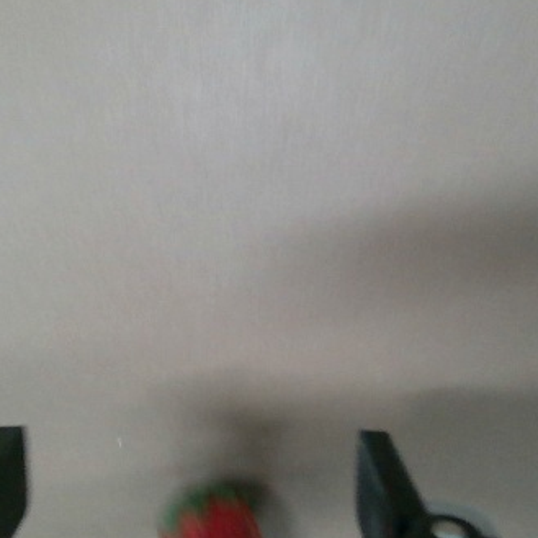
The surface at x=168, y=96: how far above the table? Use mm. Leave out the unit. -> 0
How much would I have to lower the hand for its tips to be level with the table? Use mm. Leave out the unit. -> 38
